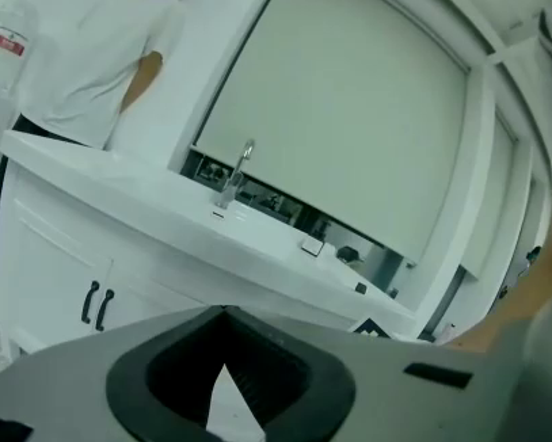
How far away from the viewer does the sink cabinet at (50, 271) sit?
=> 0.267 meters.
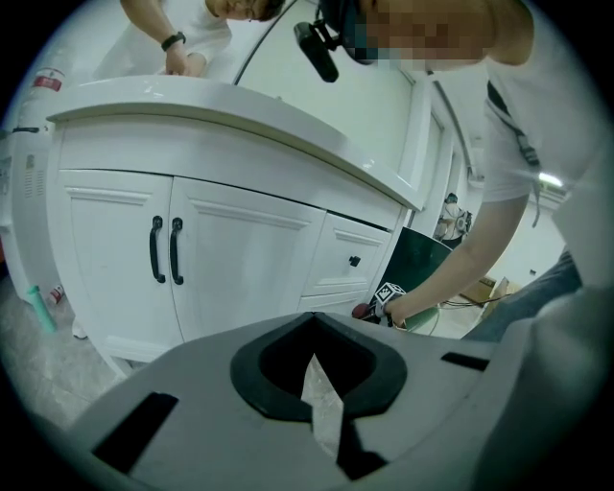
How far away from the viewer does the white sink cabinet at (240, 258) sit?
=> 0.259 meters.
